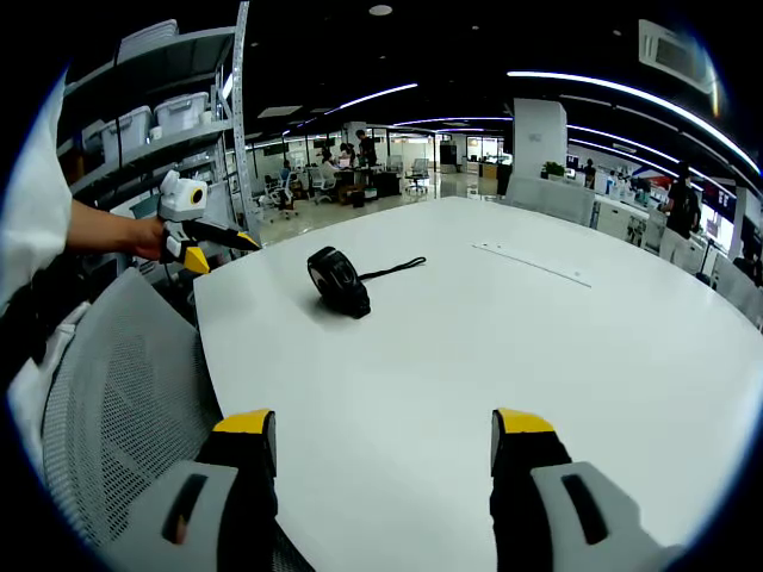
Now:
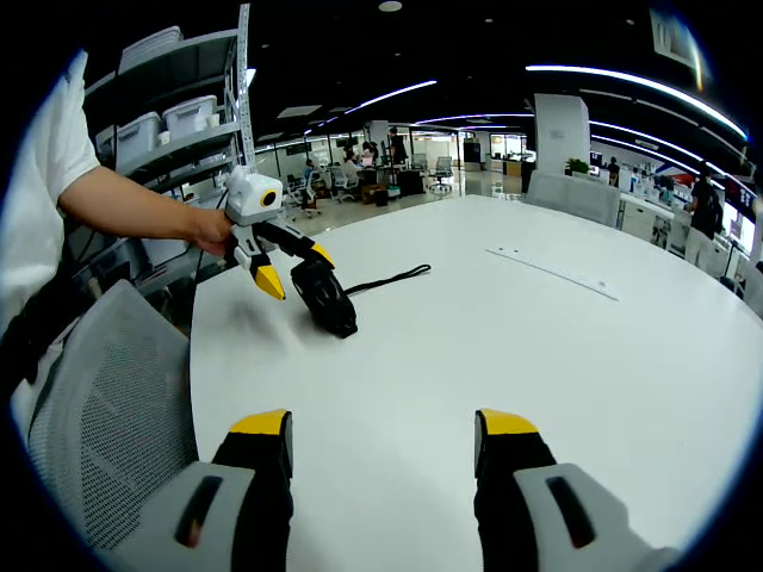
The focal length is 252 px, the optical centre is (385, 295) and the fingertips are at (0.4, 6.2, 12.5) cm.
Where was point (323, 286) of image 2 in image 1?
[344, 270]
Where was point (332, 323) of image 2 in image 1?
[348, 306]
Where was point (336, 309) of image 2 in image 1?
[352, 293]
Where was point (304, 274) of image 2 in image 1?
[323, 260]
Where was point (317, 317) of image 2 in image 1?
[330, 302]
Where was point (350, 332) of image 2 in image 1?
[364, 313]
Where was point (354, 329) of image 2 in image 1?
[368, 311]
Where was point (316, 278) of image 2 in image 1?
[336, 262]
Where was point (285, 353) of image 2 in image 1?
[304, 333]
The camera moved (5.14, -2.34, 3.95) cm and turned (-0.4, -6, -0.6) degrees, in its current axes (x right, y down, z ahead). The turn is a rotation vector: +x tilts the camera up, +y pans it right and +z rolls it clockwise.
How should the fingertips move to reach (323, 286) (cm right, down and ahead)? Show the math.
In image 1: (344, 270)
Lens distortion: small
Without the rotation = (344, 270) rotated by (0.4, 6, 0.6) degrees = (371, 268)
Parallax in x = 371 - 323 = 48 px
Pixels from centre = 371 - 385 = -14 px
Depth = (focal length · move right - pixels from centre · move ahead) / parallax = (252 · 5.14 - (-14) · 3.95) / 48 = (1295.28 - (-55.3)) / 48 = 1350.58 / 48 = 28.1 cm
Right of the camera ≈ -7.0 cm
Down from the camera ≈ -1.1 cm
Offset = (right, down, depth) - fingertips = (-7.0, -1.1, 28.1) - (0.4, 6.2, 12.5) = (-7.4, -7.3, 15.6) cm
Is that point where the fingertips would close? no
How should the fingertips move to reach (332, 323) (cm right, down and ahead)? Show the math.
In image 1: (348, 306)
Lens distortion: small
Without the rotation = (348, 306) rotated by (0.4, 6, 0.6) degrees = (375, 304)
Parallax in x = 375 - 332 = 43 px
Pixels from centre = 375 - 385 = -10 px
Depth = (focal length · move right - pixels from centre · move ahead) / parallax = (252 · 5.14 - (-10) · 3.95) / 43 = (1295.28 - (-39.5)) / 43 = 1334.78 / 43 = 31.0 cm
Right of the camera ≈ -6.8 cm
Down from the camera ≈ 3.5 cm
Offset = (right, down, depth) - fingertips = (-6.8, 3.5, 31.0) - (0.4, 6.2, 12.5) = (-7.2, -2.7, 18.5) cm
Is that point where the fingertips would close? no
